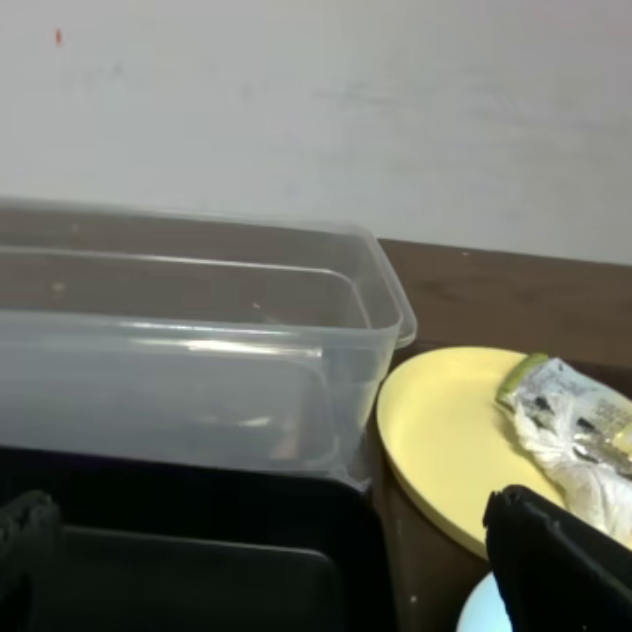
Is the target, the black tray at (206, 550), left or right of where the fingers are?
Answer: left
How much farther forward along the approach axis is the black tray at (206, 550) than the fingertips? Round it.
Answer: 12 cm
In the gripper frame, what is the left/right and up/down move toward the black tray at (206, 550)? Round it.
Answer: left 3 cm and down 15 cm
